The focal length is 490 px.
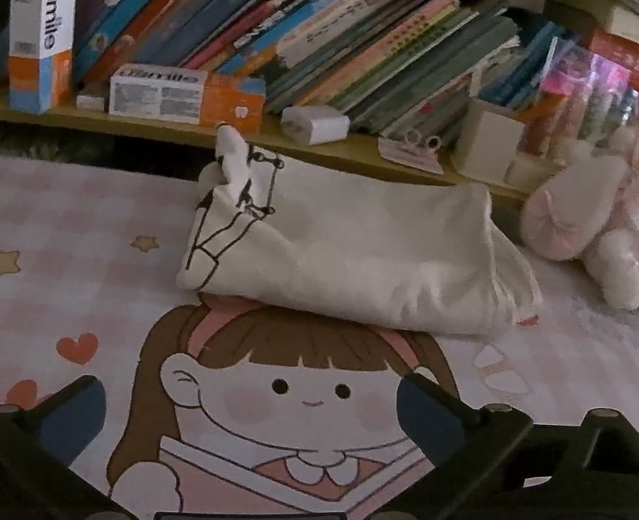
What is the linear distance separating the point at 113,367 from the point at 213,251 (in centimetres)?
9.0

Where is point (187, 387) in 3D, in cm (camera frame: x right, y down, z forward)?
(-7.0, 6.9, 25.0)

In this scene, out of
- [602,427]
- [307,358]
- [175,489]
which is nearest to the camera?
[602,427]

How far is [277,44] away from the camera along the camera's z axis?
1.460 ft

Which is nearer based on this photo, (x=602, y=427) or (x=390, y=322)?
(x=602, y=427)

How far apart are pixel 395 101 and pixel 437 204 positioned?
5.51 inches

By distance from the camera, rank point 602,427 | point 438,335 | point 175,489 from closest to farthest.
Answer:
point 602,427 < point 175,489 < point 438,335

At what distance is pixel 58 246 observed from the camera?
1.021ft

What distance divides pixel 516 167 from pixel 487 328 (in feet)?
0.74

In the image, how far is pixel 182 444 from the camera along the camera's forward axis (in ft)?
0.72

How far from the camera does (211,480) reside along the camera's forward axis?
20.9cm

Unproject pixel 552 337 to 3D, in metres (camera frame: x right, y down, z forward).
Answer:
(0.191, 0.062, 0.365)

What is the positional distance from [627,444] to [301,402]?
0.660 feet

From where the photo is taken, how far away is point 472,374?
0.31m

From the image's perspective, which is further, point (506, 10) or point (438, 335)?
point (506, 10)

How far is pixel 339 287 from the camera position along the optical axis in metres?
0.30

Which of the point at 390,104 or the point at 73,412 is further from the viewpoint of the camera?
the point at 390,104

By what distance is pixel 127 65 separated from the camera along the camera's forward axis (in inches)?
16.77

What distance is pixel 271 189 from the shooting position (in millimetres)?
358

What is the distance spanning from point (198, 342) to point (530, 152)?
403 millimetres

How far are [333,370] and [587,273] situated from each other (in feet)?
1.11

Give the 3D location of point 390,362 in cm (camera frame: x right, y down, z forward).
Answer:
(4.6, 6.4, 30.4)

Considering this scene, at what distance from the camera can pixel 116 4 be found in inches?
15.83
